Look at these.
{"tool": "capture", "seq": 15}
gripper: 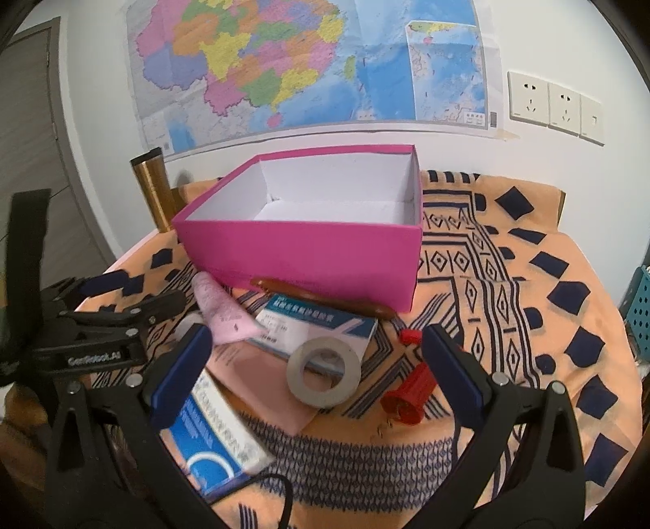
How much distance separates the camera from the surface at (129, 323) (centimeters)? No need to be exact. 12
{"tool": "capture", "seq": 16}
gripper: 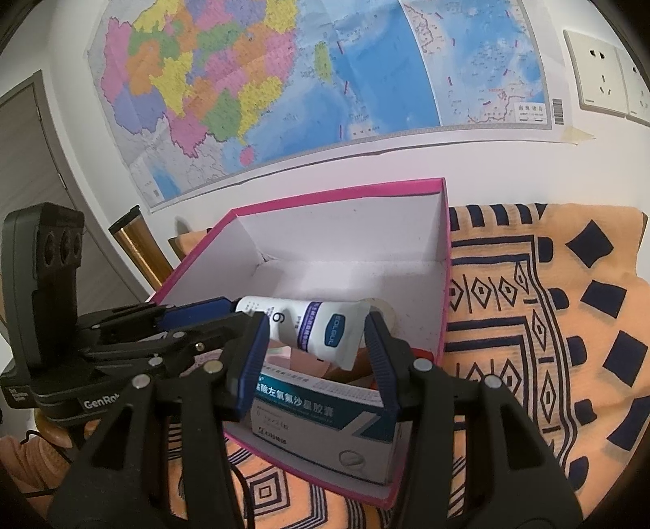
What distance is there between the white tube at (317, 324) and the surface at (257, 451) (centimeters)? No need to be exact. 8
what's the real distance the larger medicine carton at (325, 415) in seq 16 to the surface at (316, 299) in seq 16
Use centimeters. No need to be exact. 17
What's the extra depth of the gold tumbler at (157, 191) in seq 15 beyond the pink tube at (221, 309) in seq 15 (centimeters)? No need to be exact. 24
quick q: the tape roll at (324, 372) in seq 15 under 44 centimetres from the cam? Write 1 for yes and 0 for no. 1
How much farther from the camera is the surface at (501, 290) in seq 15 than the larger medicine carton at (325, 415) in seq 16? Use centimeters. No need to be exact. 9
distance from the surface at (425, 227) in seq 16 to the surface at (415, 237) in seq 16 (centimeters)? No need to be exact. 2
